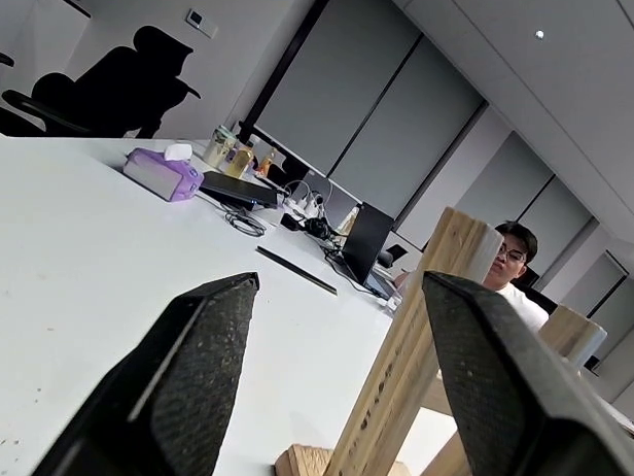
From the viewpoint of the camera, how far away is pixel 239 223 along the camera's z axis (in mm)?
747

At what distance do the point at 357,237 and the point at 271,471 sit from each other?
922 millimetres

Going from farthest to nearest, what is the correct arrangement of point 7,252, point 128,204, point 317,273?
point 317,273 > point 128,204 > point 7,252

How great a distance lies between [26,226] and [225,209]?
47.8 cm

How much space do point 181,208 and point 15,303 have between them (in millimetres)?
392

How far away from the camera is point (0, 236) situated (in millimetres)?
269

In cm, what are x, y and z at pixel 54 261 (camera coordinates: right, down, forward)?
(-22.9, 2.1, 28.2)

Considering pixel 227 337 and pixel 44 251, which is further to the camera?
pixel 44 251

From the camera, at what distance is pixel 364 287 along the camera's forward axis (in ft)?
3.158

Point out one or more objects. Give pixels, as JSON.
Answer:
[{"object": "upright legs", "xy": [425, 339]}]

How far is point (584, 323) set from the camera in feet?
0.440

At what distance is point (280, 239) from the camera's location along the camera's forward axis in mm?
861

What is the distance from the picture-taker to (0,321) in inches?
7.98

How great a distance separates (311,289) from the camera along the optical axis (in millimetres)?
646

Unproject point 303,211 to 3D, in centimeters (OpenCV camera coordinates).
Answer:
(-6.2, -11.9, 145.2)

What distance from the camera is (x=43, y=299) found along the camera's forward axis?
24.0 centimetres

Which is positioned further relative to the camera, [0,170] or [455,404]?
[0,170]
